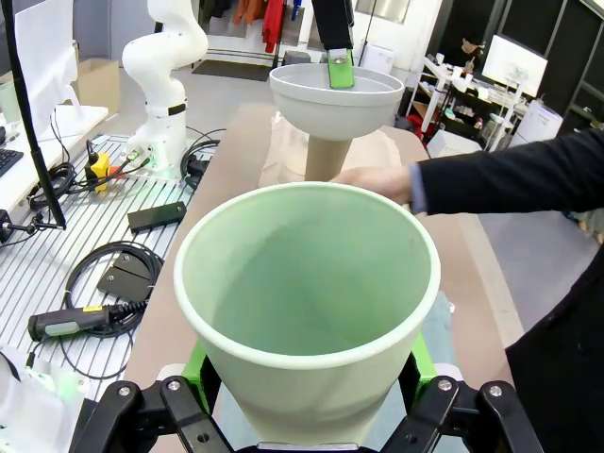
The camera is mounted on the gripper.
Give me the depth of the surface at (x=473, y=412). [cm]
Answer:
8.4cm
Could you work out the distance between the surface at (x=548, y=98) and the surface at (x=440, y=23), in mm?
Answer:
2057mm
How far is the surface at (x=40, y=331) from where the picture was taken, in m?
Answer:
0.475m
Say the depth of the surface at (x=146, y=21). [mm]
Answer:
3149mm
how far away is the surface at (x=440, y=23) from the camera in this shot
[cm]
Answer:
352.2cm
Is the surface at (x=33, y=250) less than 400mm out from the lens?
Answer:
no
